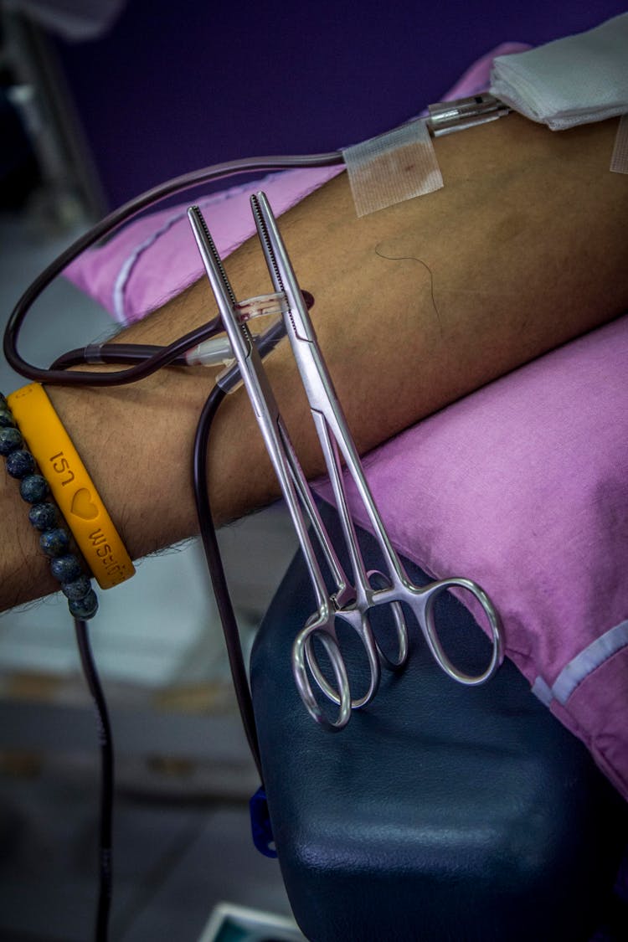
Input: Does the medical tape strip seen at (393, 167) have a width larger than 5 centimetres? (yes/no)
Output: No.
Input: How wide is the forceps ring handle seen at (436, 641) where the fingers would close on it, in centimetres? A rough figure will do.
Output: ~2 centimetres.
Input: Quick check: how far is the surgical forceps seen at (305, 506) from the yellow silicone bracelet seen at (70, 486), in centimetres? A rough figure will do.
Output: ~7 centimetres.
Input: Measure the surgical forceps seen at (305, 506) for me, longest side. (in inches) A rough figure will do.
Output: ~6 inches.
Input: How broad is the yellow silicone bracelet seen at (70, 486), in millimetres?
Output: ~12 millimetres.
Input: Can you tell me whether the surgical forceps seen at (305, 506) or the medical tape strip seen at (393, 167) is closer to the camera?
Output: The surgical forceps.
